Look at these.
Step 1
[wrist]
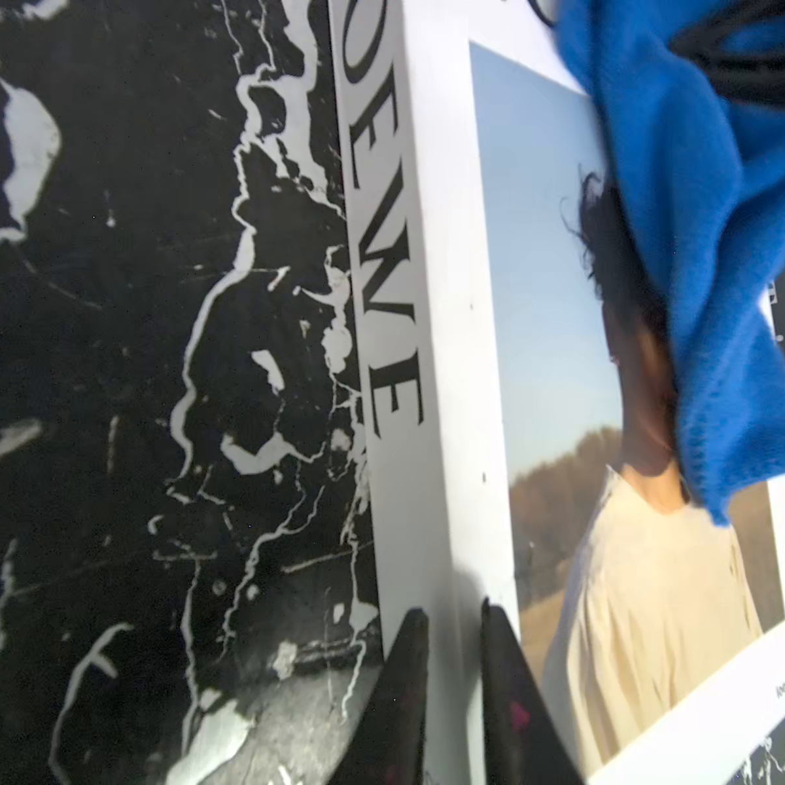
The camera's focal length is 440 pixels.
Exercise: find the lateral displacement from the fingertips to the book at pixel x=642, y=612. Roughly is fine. 55 mm to the right
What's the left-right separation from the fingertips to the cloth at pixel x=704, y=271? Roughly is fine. 73 mm to the right
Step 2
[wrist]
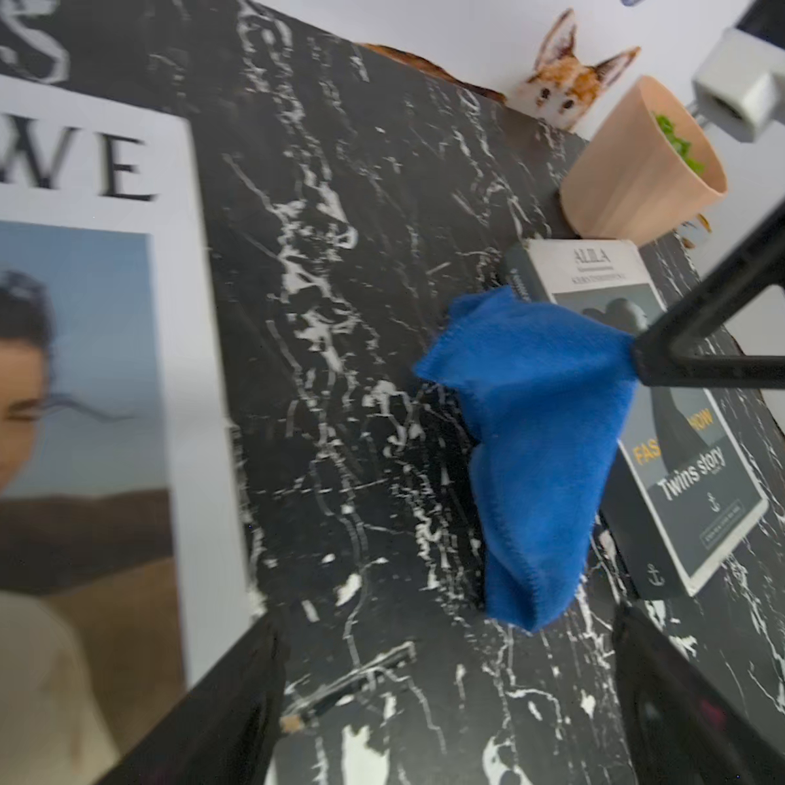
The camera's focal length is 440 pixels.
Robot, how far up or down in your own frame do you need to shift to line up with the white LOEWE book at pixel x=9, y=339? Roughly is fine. 24 mm up
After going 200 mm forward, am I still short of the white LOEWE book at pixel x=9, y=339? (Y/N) N
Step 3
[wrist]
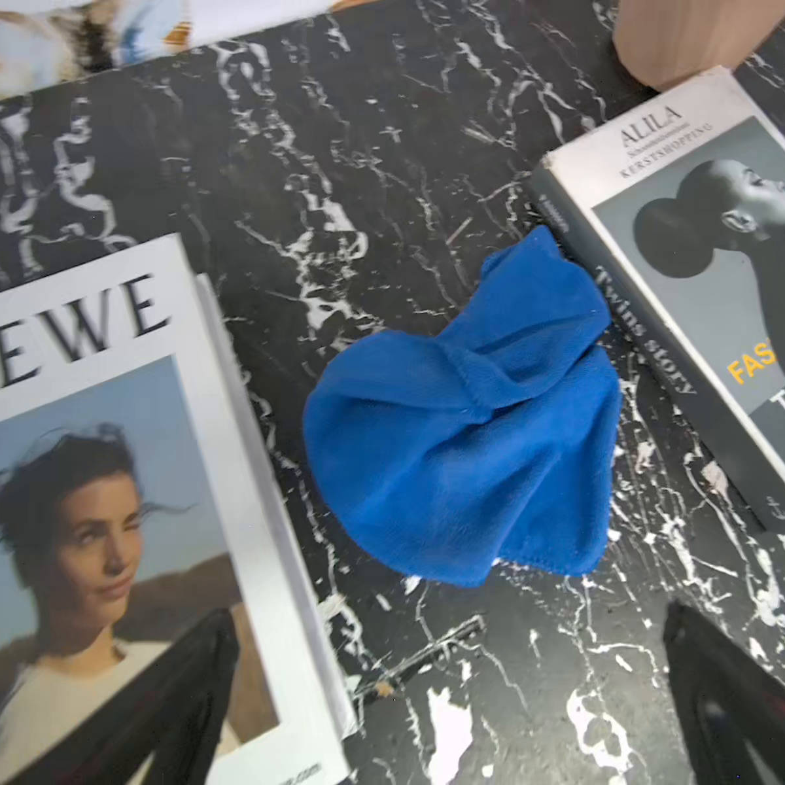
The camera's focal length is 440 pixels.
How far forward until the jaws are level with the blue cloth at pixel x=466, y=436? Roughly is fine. 142 mm
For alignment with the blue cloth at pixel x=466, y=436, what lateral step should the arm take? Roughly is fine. 4 mm to the right
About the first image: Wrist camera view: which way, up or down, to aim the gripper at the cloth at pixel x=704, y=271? up
